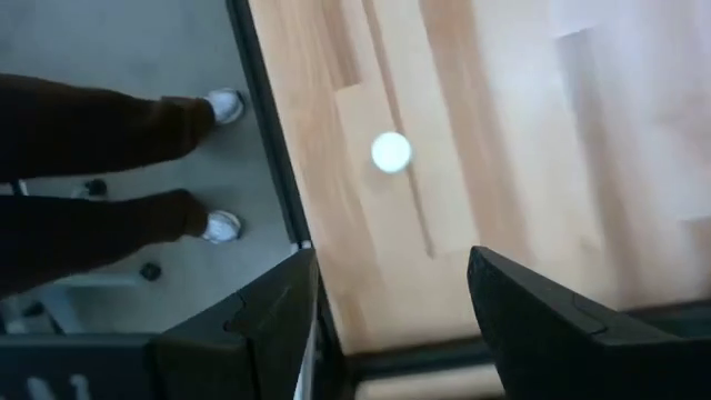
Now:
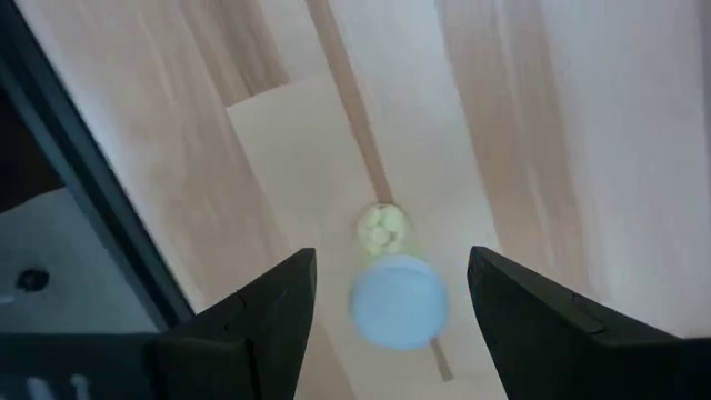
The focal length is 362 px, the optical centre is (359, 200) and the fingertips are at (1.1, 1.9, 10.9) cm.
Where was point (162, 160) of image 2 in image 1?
[301, 117]
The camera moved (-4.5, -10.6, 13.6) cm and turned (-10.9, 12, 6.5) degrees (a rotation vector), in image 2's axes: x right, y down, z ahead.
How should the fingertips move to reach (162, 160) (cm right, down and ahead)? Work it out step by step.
Same point in image 1: (301, 117)
Lens distortion: small
Without the rotation = (301, 117) rotated by (10.9, -12, -6.5) degrees = (198, 45)
Disparity in y = 45 - 160 = -115 px
Pixels from centre = 45 - 200 = -155 px
Depth = (focal length * move down - pixels from centre * move ahead) / disparity = (362 * (-10.6) - (-155) * 13.6) / (-115) = (-3837.2 - (-2108)) / (-115) = -1729.2 / (-115) = 15.0 cm
Right of the camera = (x - centre x) * depth / focal length = (162 - 359) * 15.0 / 362 = -8.2 cm
Down from the camera = (y - centre y) * depth / focal length = (160 - 200) * 15.0 / 362 = -1.7 cm
From the fingertips = (right, down, depth) - fingertips = (-8.2, -1.7, 15.0) - (1.1, 1.9, 10.9) = (-9.3, -3.6, 4.1) cm
Would closing now pinch that exact spot? no
